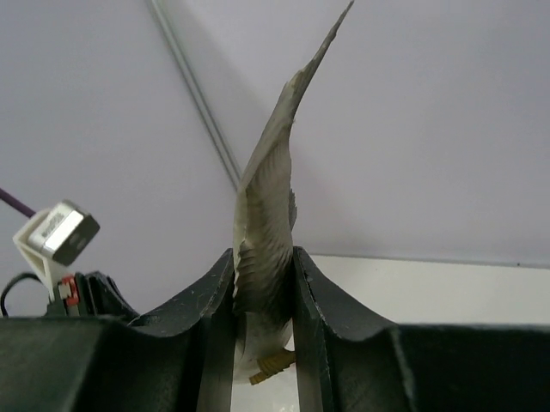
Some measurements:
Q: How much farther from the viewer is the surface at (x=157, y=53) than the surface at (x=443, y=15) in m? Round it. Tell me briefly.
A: The gap is 0.34 metres.
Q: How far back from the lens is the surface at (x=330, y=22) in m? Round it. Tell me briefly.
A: The surface at (x=330, y=22) sits about 0.58 metres away.
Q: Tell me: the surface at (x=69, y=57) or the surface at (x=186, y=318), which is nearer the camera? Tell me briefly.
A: The surface at (x=186, y=318), by the look of it.
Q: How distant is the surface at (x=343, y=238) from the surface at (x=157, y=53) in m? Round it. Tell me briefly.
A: It comes to 0.65 metres.
